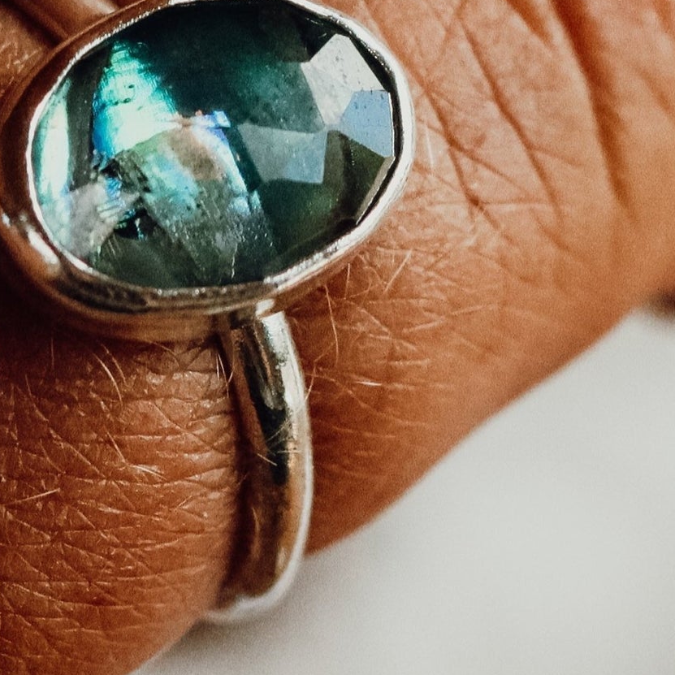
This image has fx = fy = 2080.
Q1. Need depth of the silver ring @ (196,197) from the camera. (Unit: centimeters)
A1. 6.2

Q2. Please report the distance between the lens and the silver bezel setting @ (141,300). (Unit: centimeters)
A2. 6.1

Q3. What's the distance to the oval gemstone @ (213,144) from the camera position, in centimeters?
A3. 6.3

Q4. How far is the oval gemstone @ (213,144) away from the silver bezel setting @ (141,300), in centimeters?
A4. 0.5

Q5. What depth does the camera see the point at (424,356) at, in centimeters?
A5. 7.1

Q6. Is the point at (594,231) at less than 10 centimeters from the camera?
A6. Yep.

